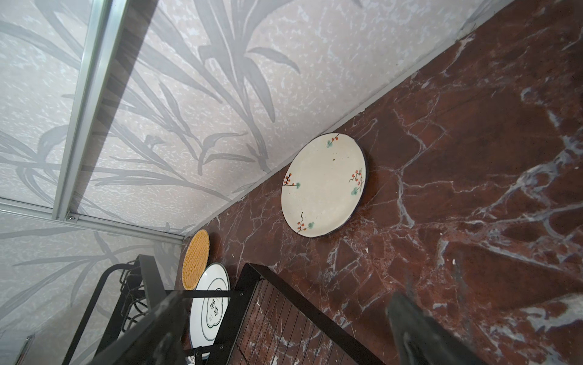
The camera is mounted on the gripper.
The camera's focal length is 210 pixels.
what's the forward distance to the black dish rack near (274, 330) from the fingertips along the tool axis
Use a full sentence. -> The fingertips would draw level with the black dish rack near (274, 330) after a forward move of 16.7 cm.
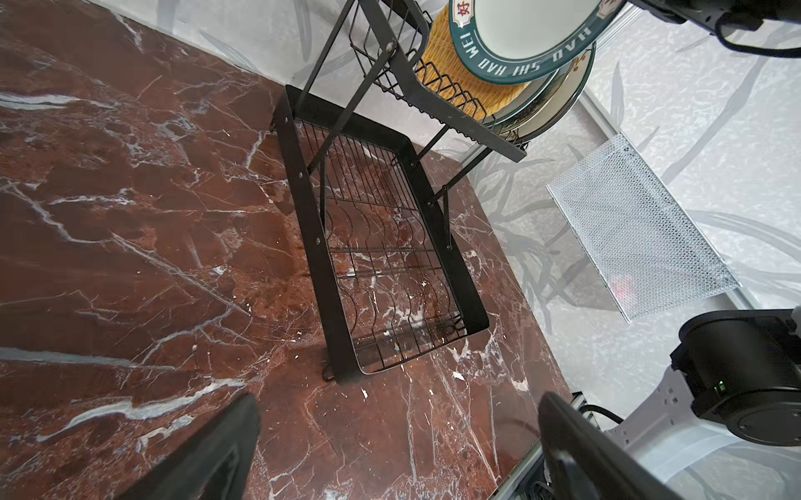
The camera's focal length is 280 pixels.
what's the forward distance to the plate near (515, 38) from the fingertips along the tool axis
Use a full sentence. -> The fingertips would draw level with the plate near (515, 38) after a forward move of 32.2 cm.
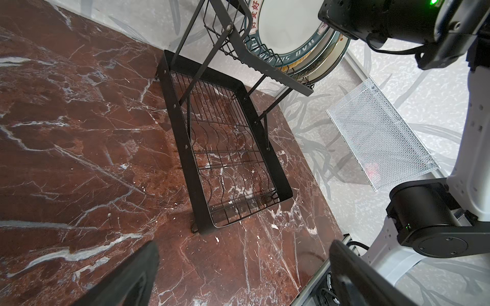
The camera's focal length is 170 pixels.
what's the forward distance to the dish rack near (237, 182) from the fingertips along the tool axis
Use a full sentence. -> The fingertips would draw level with the dish rack near (237, 182) after a forward move of 31.9 cm.
